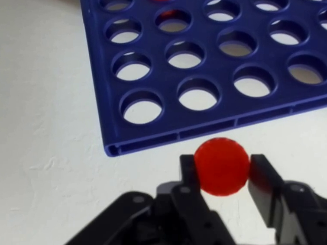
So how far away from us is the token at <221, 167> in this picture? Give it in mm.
Roughly 159 millimetres from the viewpoint.

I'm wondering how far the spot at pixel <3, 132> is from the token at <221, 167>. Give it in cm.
Best guess: 19.8 centimetres.

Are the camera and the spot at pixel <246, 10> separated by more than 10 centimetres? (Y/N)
Y

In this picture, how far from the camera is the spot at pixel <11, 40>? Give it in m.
Looks like 0.319 metres.

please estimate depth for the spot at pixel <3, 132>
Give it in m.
0.270 metres, roughly.

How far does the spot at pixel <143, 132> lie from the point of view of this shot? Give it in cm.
Roughly 17.9 centimetres.

